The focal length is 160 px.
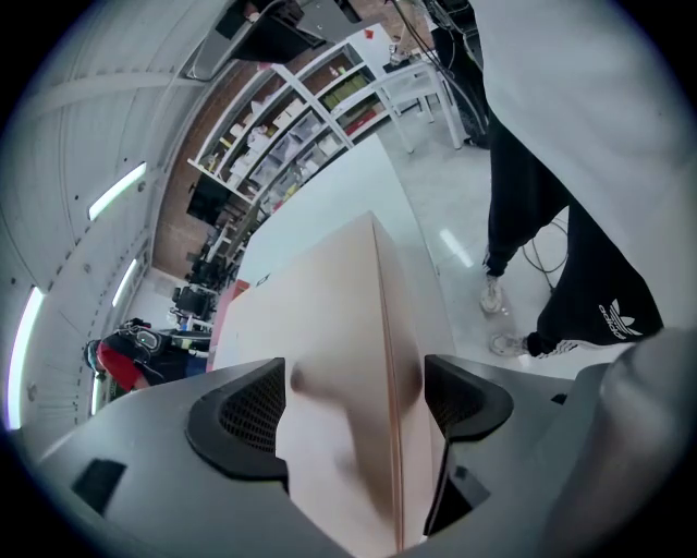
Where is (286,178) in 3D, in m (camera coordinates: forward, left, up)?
(2.571, 1.196, 1.796)

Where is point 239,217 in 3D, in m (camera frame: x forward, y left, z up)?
(3.271, 2.679, 1.424)

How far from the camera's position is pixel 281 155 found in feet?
7.125

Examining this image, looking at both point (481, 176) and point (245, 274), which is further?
point (481, 176)

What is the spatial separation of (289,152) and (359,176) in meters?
2.810

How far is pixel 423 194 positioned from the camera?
3.843 feet

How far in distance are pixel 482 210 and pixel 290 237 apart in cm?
111.6

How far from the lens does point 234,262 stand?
412.8cm

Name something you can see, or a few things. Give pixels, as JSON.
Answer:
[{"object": "box", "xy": [326, 328]}]

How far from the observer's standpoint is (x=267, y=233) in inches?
19.86

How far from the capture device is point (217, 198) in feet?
9.016

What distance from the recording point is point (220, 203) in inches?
112.50

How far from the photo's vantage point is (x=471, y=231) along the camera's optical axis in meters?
0.855

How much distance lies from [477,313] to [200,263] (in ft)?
18.835

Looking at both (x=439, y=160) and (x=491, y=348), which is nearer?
(x=491, y=348)

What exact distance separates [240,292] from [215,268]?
16.309ft

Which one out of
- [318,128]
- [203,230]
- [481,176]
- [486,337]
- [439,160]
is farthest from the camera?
[203,230]

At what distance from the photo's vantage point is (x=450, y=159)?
110.5cm
